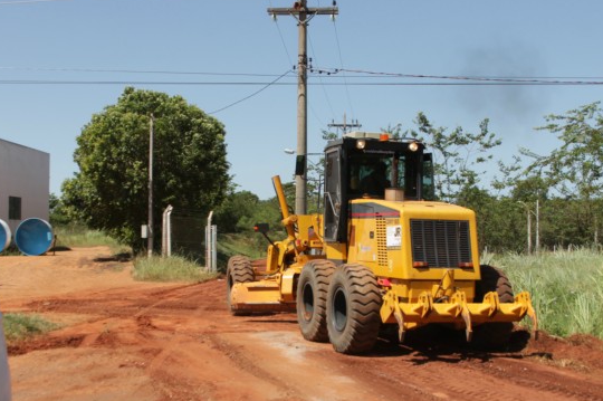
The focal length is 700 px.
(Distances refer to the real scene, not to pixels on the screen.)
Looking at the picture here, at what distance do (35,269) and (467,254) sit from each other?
1955 centimetres

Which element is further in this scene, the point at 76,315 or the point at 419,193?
the point at 76,315

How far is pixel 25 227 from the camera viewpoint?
31.1 m

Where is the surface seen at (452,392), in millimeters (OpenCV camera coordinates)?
(1650, 2096, 7665)

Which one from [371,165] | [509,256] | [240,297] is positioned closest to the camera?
[371,165]

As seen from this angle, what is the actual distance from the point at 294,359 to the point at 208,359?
46.7 inches

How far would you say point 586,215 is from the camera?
23167 mm

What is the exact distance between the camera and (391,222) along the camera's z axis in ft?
33.0

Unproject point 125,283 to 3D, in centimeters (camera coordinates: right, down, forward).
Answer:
(-587, 276, 2326)

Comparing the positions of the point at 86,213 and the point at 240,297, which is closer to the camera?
the point at 240,297

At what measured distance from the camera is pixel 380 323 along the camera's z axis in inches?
377

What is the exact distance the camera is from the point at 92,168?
28129 millimetres

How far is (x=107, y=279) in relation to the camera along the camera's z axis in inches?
950

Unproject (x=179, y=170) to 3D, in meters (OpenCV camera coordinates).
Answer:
(-5.19, -1.28, 29.61)

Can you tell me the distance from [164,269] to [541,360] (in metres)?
16.6

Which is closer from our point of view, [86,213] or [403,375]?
[403,375]

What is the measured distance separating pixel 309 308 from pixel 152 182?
17147 millimetres

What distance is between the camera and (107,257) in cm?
3007

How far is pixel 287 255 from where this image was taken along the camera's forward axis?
14.3 m

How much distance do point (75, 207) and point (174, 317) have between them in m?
17.4

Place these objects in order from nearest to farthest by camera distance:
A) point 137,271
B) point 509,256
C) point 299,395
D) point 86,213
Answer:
point 299,395, point 509,256, point 137,271, point 86,213

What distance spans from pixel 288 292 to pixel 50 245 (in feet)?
71.4

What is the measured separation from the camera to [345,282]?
32.3ft
